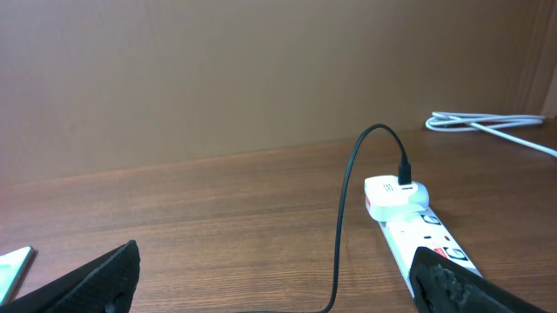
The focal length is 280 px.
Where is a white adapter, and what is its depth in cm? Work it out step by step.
Position in the image: (397, 203)
Endpoints: (389, 245), (439, 219)
Apparent size = sqrt((439 - 389)^2 + (245 - 219)^2) = 56 px
True size ≈ 6.9 cm
Distance from the camera = focal length * true size / apparent size = 280 * 6.9 / 56 = 34.5 cm
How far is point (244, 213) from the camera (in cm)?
43.2
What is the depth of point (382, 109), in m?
0.60
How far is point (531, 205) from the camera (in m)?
0.36
